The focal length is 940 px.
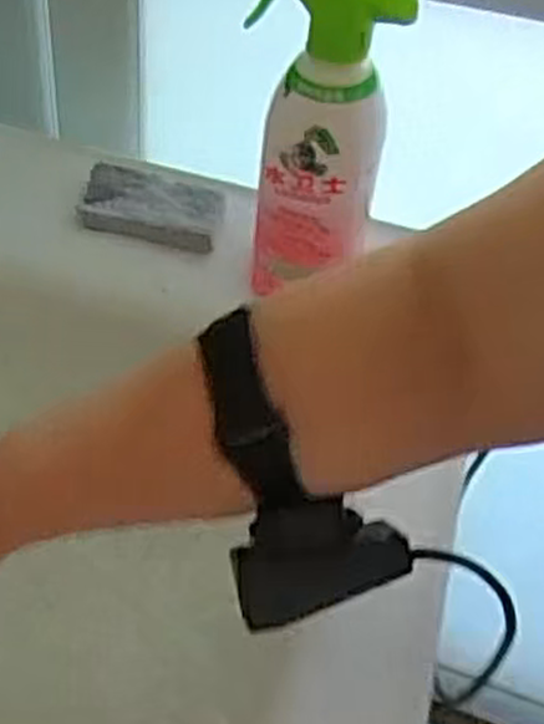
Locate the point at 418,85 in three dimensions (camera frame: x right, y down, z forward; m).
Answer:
(0.096, -0.180, 0.610)

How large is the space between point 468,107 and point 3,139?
0.323 m

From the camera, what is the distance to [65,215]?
61.1 centimetres

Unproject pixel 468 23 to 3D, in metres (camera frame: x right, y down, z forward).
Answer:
(0.124, -0.213, 0.586)

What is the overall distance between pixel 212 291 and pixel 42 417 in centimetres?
22.5

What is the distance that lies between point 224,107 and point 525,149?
0.650ft

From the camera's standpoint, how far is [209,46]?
57.9 centimetres

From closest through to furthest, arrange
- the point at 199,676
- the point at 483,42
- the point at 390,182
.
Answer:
the point at 199,676
the point at 483,42
the point at 390,182

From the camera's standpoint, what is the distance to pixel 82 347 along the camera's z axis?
0.586 metres

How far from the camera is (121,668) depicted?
0.492 m

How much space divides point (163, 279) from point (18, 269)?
0.094 metres

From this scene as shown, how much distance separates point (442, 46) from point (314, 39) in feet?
0.510

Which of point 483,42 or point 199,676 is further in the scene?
point 483,42

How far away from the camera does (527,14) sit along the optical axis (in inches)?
22.72

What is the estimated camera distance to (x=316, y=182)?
509 millimetres

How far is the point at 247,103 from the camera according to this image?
2.008ft

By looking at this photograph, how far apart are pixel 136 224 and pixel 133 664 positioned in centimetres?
26.5

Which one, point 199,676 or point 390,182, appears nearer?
point 199,676

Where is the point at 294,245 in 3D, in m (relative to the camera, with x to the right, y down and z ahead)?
(0.013, -0.068, 0.552)

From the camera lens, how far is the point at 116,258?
23.80 inches

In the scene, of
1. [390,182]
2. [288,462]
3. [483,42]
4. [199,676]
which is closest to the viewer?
[288,462]

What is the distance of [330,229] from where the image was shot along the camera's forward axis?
0.538 meters

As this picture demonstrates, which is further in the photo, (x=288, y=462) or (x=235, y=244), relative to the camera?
(x=235, y=244)
